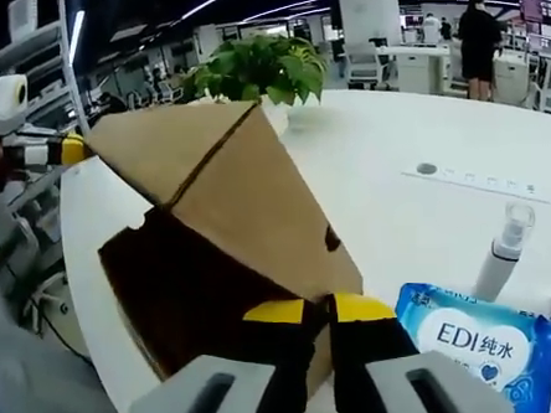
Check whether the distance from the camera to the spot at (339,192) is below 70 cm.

yep

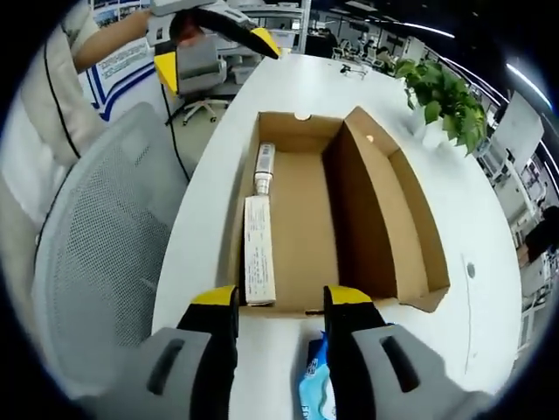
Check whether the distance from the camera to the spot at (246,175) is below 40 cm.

yep

